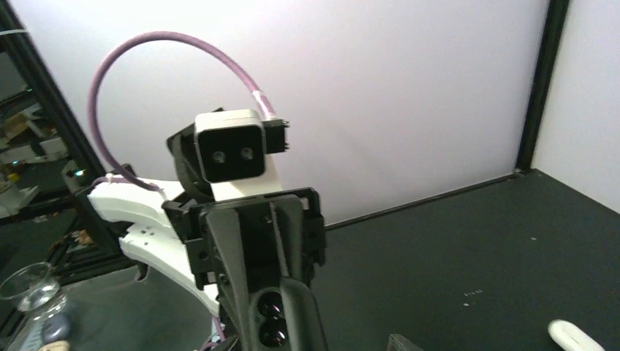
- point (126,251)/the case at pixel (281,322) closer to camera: case at pixel (281,322)
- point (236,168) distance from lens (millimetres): 199
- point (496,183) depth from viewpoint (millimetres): 798
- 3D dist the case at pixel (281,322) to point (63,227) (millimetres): 1096
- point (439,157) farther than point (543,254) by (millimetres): 222
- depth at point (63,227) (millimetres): 969
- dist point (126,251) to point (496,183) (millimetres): 830
